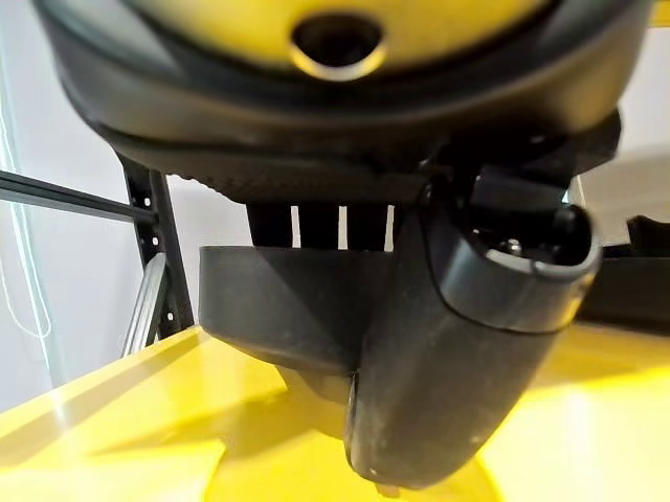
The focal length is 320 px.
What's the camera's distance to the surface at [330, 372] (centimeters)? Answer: Roughly 9.3 cm.
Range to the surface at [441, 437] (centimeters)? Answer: Roughly 7.2 cm.
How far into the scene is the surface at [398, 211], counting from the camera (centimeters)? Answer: Roughly 7.4 cm.
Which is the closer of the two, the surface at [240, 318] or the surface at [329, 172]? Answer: The surface at [329, 172].
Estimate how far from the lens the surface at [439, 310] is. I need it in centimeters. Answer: Roughly 5.9 cm.
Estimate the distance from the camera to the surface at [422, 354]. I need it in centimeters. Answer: Roughly 6.5 cm.
